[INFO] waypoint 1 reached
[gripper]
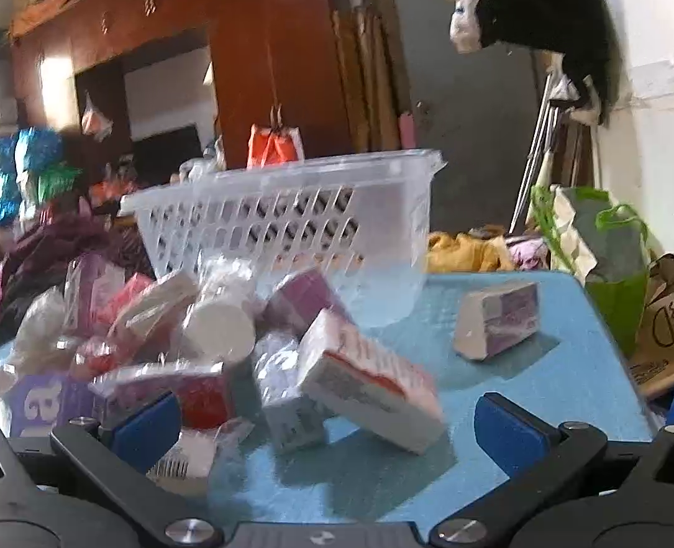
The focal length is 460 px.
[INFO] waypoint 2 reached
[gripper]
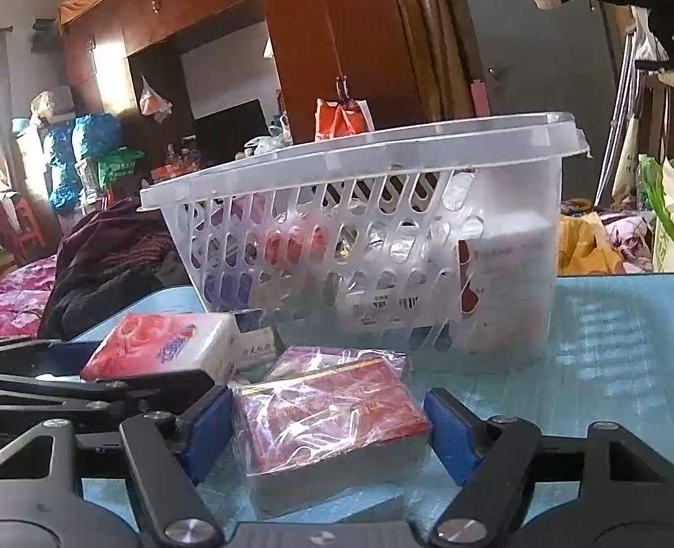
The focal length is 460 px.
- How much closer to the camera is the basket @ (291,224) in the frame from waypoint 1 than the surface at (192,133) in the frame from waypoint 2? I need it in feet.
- 9.6 feet
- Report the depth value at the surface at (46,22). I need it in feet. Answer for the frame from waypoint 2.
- 9.8 feet
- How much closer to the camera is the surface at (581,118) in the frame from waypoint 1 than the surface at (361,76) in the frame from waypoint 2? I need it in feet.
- 3.4 feet
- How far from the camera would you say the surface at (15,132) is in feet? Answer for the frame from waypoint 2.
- 9.7 feet
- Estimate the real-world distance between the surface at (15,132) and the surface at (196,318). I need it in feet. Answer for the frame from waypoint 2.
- 12.7 feet
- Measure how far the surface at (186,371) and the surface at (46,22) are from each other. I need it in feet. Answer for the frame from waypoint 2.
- 14.2 feet
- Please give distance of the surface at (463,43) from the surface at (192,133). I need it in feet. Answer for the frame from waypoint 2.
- 6.7 feet
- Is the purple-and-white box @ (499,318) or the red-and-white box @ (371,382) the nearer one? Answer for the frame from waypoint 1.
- The red-and-white box
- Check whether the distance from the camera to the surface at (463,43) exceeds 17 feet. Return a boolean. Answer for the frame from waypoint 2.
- False
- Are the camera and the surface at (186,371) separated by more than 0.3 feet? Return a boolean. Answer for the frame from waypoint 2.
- True
